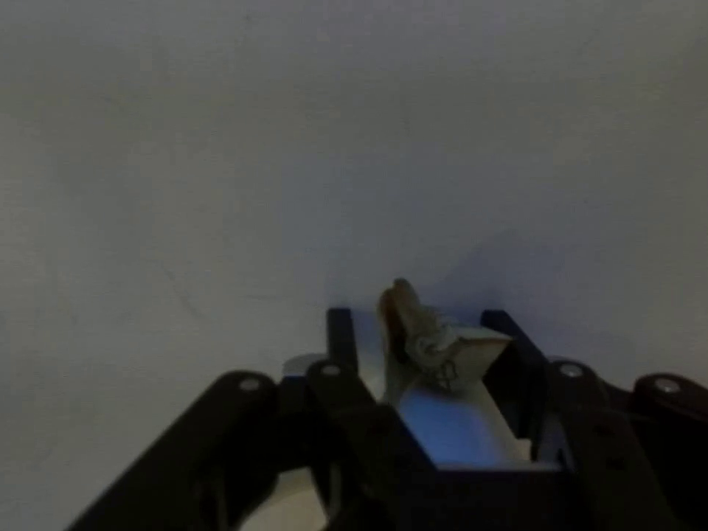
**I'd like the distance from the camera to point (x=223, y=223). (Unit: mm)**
149 millimeters

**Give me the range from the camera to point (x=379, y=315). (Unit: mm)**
168 millimeters

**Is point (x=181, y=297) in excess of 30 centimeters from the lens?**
No

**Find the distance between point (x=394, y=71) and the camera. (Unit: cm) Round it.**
13 centimeters

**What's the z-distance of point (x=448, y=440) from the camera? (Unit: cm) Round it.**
14 centimeters

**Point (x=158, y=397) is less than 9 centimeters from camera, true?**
No

